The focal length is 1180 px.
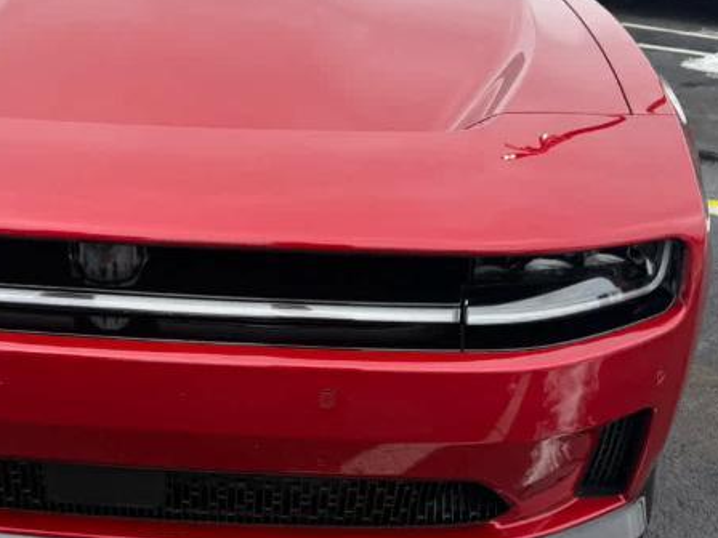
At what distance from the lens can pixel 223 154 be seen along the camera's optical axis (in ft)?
5.76

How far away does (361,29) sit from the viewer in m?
2.25

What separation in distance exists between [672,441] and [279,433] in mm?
1596

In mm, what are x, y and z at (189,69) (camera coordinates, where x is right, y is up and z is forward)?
(-290, 344, 2003)

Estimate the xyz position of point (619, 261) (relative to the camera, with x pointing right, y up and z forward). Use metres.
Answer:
(0.39, 0.01, 1.86)

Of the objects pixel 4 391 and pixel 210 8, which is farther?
pixel 210 8

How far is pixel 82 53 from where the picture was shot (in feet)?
6.66

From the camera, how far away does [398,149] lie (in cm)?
182

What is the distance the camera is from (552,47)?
2.28 meters

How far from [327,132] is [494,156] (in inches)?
10.1

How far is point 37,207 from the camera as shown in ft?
5.34

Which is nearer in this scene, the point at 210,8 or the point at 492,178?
the point at 492,178

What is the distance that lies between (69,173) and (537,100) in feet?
2.68

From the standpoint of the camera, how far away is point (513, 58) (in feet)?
7.20

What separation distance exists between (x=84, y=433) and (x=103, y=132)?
1.50 feet

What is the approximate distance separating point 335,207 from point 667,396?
62cm

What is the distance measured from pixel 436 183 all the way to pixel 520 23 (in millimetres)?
744

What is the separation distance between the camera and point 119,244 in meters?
1.63

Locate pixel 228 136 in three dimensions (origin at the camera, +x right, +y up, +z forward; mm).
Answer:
(-201, 203, 1802)

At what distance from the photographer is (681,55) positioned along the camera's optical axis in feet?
26.1
